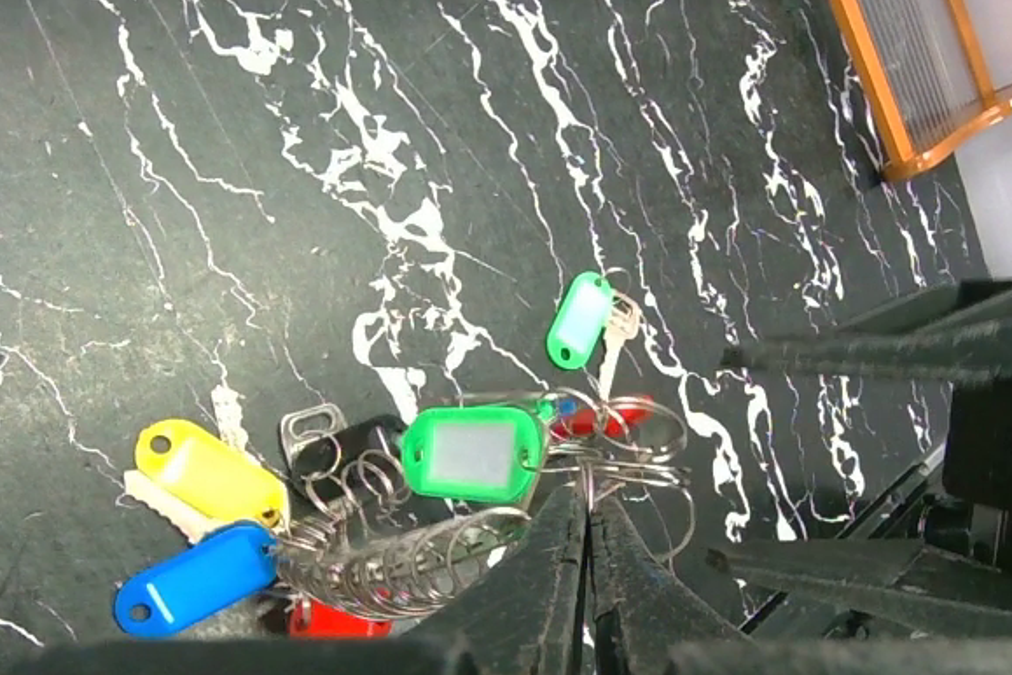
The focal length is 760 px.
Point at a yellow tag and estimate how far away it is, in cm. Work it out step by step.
Position in the image: (187, 460)
Opposite edges: (140, 432), (281, 521)
Size in the image = √((281 − 140)² + (521 − 432)²) = 167 px
Real size ≈ 5.1 cm
Depth = focal length × real size / size in the image = 760 × 5.1 / 167 = 23.2 cm
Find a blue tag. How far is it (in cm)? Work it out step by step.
Position in the image: (187, 588)
Opposite edges: (182, 554), (213, 615)
Size in the image = √((213 − 182)² + (615 − 554)²) = 68 px
Real size ≈ 2.1 cm
Depth = focal length × real size / size in the image = 760 × 2.1 / 68 = 23.5 cm
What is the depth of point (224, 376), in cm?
25.2
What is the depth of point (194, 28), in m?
0.257
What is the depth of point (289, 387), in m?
0.265
